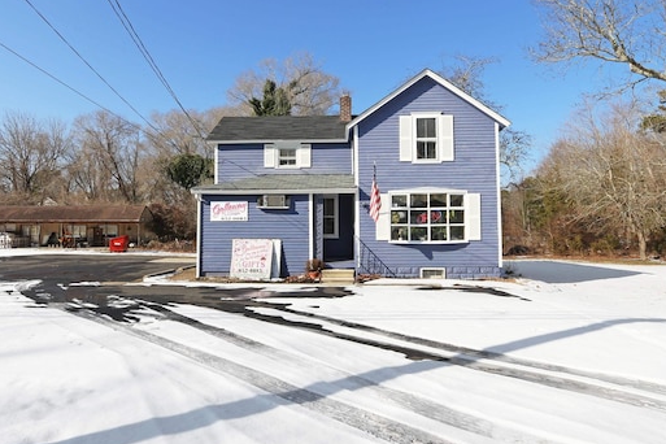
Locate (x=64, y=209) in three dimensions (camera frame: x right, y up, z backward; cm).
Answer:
(-2318, 109, -2986)

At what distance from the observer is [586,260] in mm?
21605

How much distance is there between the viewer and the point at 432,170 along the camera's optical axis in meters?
12.5

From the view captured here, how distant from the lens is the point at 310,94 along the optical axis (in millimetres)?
33847

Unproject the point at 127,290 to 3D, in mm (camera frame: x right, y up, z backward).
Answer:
(-5898, -1949, -9999)

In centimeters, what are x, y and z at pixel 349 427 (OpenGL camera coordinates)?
(14, -173, -296)

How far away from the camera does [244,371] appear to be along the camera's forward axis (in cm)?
416

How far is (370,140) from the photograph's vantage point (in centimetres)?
1270

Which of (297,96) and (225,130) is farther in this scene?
(297,96)

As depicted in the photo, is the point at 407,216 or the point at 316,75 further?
the point at 316,75

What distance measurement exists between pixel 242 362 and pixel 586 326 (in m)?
5.86

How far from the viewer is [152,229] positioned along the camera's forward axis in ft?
101

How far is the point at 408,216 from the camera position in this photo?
487 inches

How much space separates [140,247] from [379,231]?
78.3 feet

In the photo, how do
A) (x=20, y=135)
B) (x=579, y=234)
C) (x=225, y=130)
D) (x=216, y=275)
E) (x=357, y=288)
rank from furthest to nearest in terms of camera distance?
(x=20, y=135), (x=579, y=234), (x=225, y=130), (x=216, y=275), (x=357, y=288)

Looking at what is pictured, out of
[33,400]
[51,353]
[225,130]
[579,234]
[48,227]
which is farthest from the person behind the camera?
[48,227]

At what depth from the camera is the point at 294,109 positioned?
3319cm

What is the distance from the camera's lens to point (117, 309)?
7.51 metres

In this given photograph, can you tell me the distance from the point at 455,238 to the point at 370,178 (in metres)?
3.62

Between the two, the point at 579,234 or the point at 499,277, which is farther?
the point at 579,234

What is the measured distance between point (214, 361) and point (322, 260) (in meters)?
8.10

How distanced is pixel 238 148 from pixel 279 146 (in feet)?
5.85

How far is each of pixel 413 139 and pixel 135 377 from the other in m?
11.1
